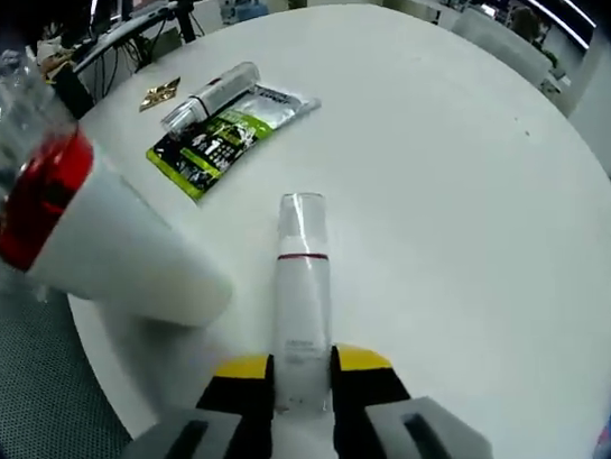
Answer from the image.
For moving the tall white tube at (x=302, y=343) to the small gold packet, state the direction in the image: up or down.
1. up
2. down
1. up

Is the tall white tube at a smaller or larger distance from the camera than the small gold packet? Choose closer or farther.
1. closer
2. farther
1. closer

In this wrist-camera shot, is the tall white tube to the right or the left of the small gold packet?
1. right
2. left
1. right

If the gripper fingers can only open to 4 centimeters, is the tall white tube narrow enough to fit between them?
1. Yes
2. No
1. Yes

